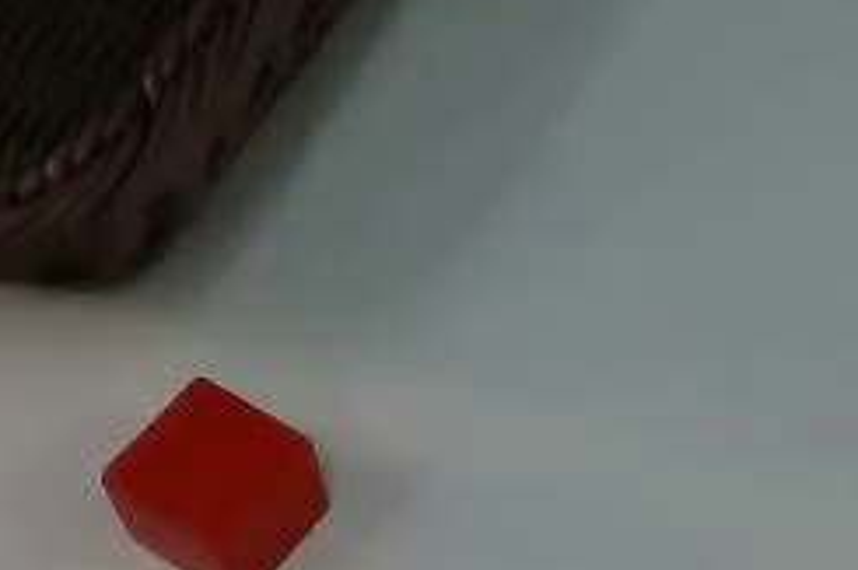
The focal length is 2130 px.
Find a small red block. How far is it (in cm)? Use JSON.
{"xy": [218, 487], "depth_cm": 41.4}
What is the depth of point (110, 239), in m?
0.450
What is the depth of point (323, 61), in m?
0.526
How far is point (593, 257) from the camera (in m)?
0.485
